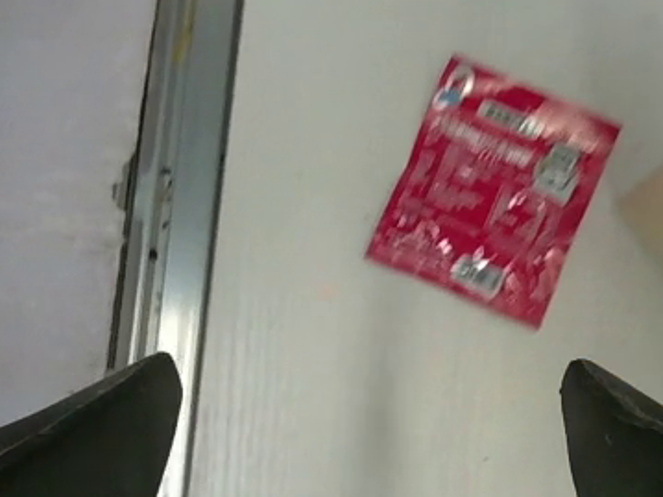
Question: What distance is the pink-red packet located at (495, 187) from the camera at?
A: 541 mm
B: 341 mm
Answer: B

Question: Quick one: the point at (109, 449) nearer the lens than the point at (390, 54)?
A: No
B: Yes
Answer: B

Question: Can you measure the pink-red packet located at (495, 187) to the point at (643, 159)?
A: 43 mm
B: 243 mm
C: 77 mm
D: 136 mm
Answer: C

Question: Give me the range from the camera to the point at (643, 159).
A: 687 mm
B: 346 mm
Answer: B

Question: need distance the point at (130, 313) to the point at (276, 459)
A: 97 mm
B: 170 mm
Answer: A

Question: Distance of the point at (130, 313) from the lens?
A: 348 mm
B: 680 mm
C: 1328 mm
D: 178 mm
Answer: A

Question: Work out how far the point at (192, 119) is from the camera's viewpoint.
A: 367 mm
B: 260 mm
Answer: A

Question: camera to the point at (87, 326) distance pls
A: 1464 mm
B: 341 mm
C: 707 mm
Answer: B

